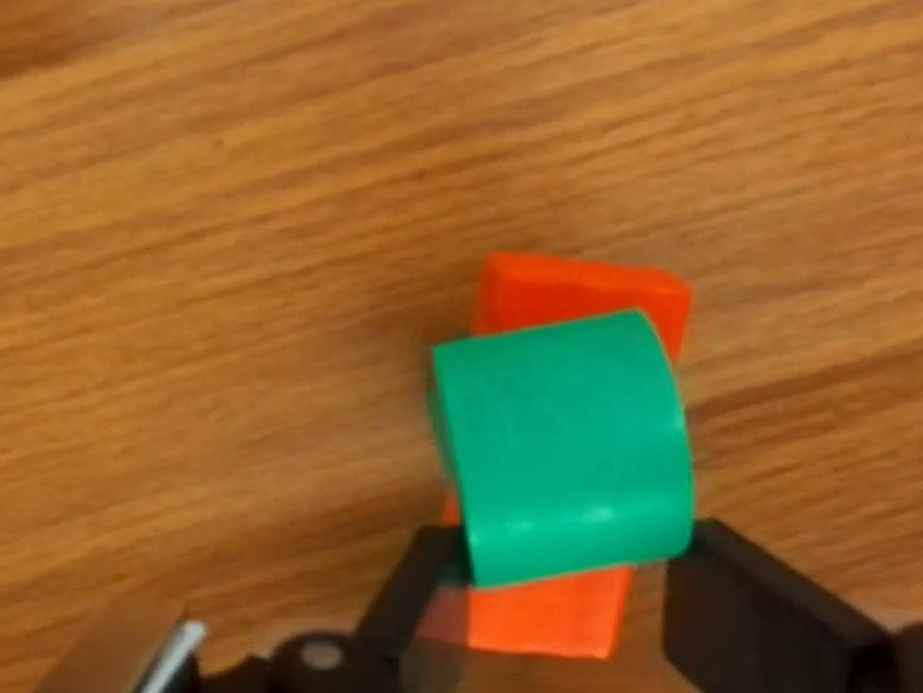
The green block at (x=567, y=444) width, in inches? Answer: 1.2 inches
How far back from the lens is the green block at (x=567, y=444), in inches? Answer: 5.9 inches
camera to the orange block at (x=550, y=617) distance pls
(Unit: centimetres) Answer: 18.4 centimetres
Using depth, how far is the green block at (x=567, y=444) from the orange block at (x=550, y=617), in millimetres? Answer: 43 millimetres
